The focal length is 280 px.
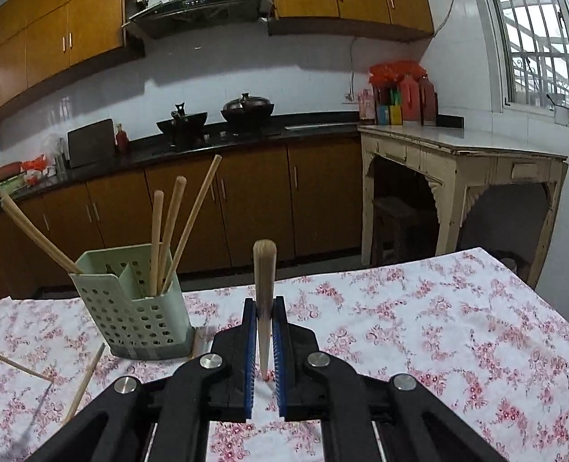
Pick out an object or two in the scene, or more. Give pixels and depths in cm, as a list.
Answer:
- pale green perforated utensil holder (134, 308): 27.9 cm
- cream side table (467, 156): 66.2 cm

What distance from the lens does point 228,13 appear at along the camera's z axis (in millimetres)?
1312

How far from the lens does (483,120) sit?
1.25 metres

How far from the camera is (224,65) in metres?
1.64

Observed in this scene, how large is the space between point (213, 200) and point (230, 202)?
9.2cm

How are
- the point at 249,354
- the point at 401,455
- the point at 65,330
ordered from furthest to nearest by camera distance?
the point at 65,330, the point at 249,354, the point at 401,455

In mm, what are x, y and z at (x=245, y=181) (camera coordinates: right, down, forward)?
(-198, -258, 1422)

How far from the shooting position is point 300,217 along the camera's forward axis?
1557 millimetres

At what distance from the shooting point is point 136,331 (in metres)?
0.29

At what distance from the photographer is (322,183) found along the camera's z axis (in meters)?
1.49

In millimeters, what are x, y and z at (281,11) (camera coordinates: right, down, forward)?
(7, -1267, 1239)

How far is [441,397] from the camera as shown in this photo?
0.23 meters

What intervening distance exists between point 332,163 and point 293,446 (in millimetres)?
1385

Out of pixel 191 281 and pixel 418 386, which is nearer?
pixel 418 386

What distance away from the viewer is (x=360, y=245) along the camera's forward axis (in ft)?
5.57

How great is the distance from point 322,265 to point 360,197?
1.505ft

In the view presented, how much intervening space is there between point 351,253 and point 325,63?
52.68 inches

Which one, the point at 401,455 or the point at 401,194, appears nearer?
the point at 401,455
